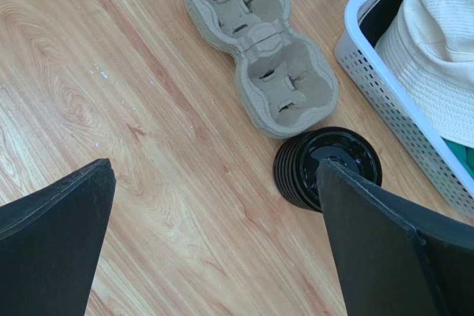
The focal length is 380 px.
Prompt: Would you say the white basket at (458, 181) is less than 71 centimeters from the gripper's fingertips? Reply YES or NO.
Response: YES

